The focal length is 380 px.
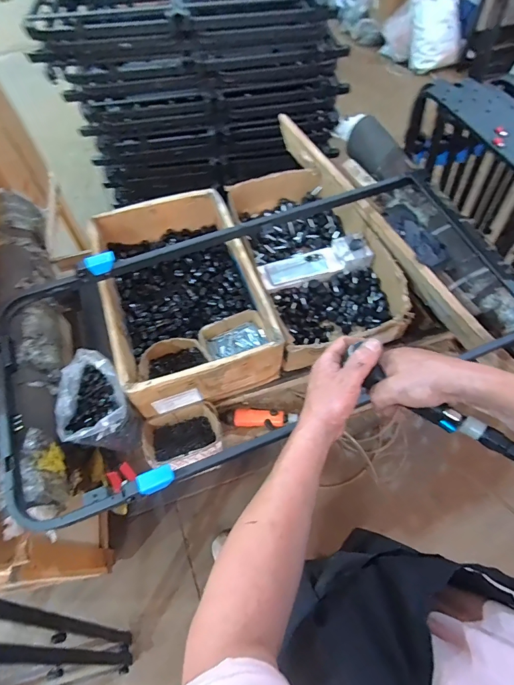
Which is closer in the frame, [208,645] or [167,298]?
[208,645]

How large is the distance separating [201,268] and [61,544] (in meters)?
0.842

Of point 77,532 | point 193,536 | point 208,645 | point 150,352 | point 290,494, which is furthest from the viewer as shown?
point 193,536

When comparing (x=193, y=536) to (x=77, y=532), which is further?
(x=193, y=536)

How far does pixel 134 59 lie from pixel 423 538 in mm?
2113

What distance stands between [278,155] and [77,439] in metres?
1.344

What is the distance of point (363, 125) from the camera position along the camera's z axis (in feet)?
3.820

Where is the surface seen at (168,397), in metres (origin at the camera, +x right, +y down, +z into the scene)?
(-0.191, 0.118, 0.819)

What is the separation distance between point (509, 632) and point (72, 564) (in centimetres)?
109.5

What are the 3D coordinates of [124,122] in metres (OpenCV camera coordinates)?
(-0.538, -0.898, 1.539)

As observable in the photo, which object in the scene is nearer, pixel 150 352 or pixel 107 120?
pixel 150 352

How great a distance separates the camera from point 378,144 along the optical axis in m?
1.124

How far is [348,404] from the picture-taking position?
46.3 cm

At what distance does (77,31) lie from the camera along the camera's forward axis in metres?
1.365

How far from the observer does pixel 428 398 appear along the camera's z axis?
419 mm

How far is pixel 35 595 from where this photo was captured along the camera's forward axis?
1206 mm

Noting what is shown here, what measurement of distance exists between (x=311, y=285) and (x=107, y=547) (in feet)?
3.586

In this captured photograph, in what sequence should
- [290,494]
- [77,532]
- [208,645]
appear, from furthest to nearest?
[77,532] > [290,494] > [208,645]

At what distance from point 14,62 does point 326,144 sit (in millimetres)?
1637

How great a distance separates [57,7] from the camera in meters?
1.486

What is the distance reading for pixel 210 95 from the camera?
4.770ft

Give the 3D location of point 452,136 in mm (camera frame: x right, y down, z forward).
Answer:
(553, -584, 1072)

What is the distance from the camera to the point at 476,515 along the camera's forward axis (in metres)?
1.491
